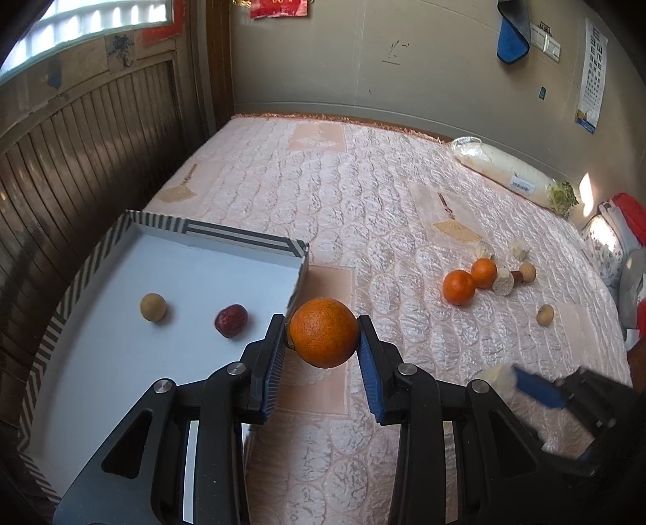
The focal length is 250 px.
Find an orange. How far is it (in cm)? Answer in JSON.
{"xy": [324, 328], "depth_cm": 9.9}
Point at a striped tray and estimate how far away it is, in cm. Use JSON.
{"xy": [146, 254], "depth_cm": 23.0}
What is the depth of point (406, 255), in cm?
25.7
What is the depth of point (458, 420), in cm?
6.2
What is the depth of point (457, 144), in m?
0.401
